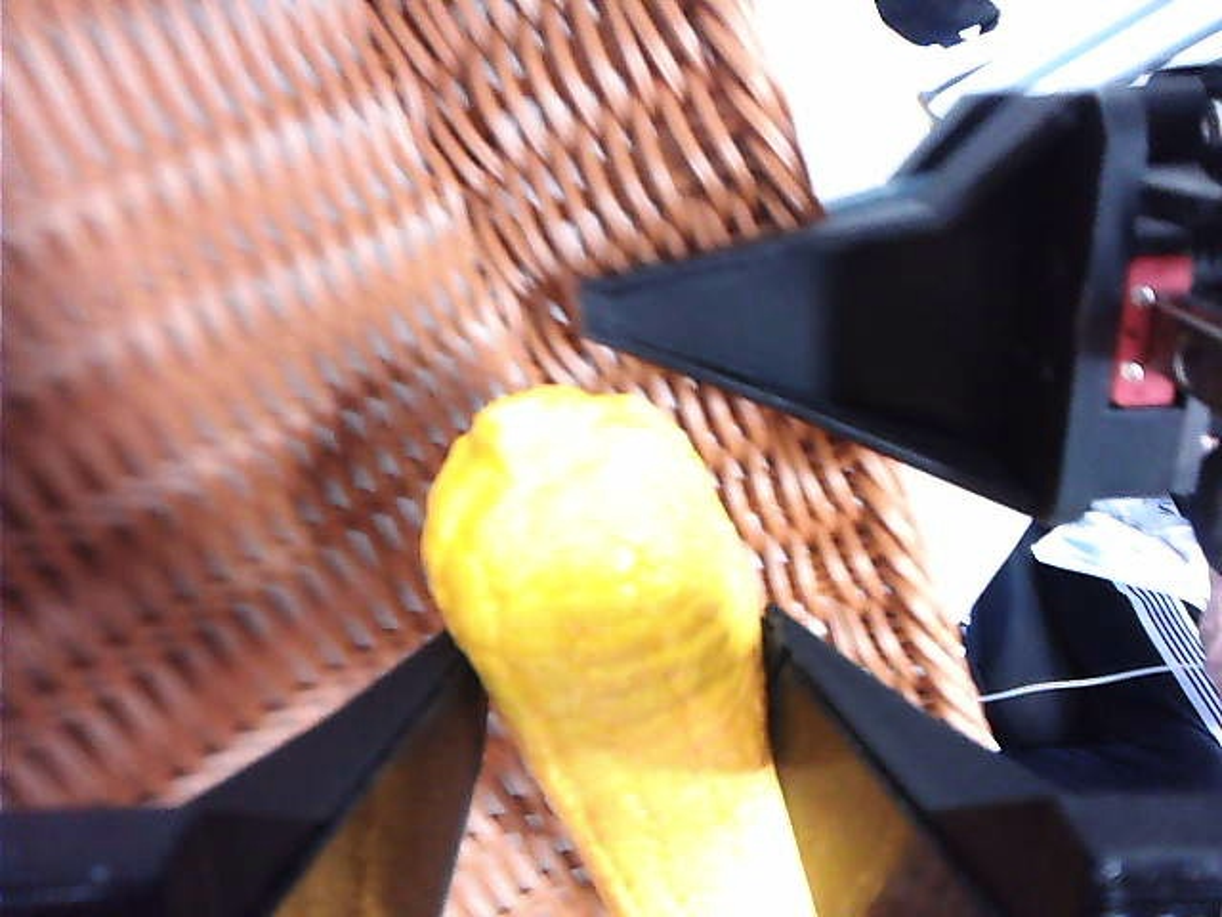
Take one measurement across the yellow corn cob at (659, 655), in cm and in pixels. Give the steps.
True size ≈ 5.0 cm
Endpoints: (514, 733), (764, 600)
Apparent size = √((764 − 514)² + (733 − 600)²) = 283 px
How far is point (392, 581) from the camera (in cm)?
19.5
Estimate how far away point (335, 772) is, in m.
0.109
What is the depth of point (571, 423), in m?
0.142
